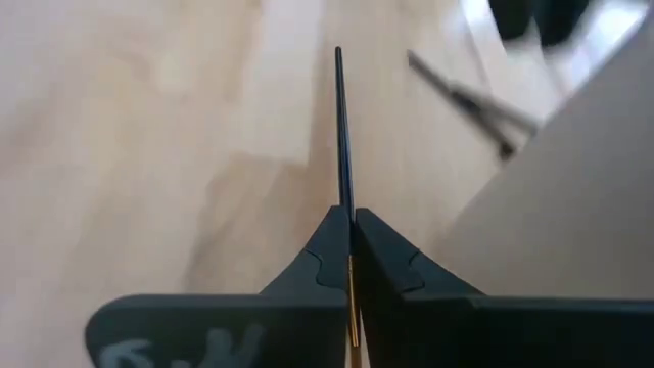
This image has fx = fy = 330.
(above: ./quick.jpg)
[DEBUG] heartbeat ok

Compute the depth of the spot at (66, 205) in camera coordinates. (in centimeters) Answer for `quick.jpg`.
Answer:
Its depth is about 14 cm.
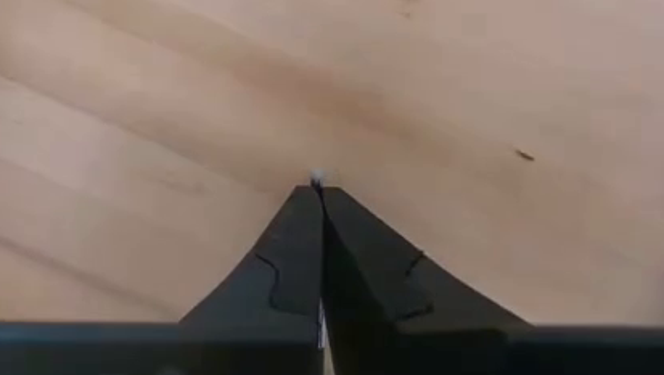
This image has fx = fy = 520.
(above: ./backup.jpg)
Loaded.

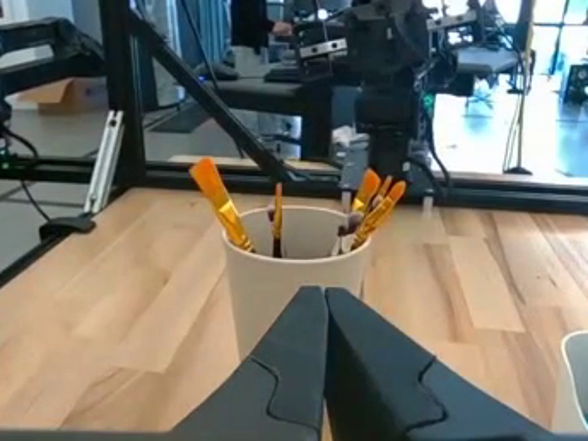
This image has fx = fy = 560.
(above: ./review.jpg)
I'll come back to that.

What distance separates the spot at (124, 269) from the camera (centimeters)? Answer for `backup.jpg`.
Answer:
About 12 cm.
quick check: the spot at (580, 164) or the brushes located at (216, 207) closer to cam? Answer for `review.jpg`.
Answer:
The brushes located at (216, 207), by the look of it.
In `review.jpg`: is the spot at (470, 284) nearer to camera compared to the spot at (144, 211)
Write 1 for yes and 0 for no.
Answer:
1
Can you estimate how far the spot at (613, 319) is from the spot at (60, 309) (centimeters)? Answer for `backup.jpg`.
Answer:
It's about 12 cm.
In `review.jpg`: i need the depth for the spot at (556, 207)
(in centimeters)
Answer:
Roughly 73 cm from the viewpoint.
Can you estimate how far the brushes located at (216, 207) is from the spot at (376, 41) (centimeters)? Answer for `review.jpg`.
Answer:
Roughly 32 cm.
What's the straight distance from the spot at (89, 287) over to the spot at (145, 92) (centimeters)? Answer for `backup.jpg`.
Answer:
Best guess: 5 cm.
